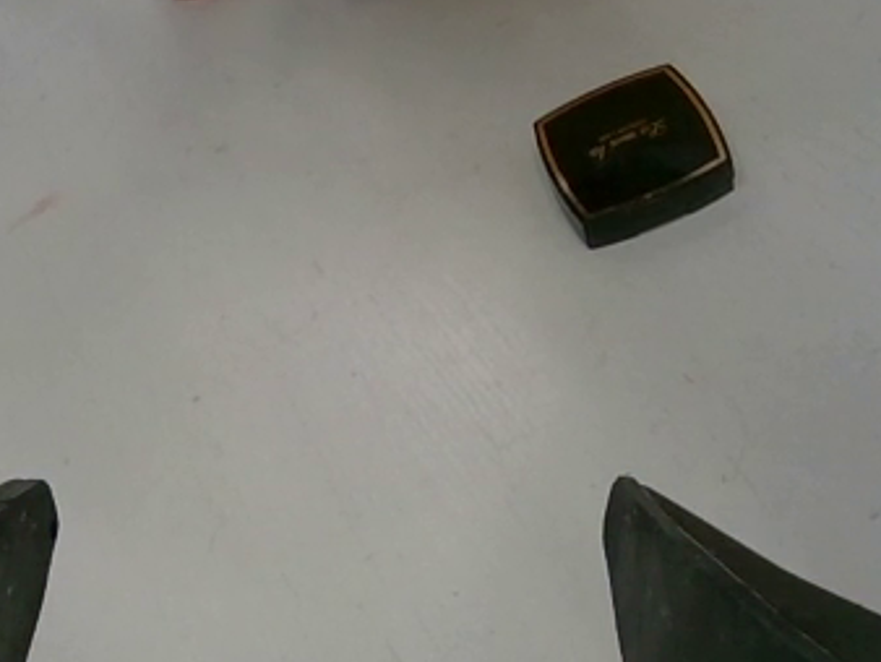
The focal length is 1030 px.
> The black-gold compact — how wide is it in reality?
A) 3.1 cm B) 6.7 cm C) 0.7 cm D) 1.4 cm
B
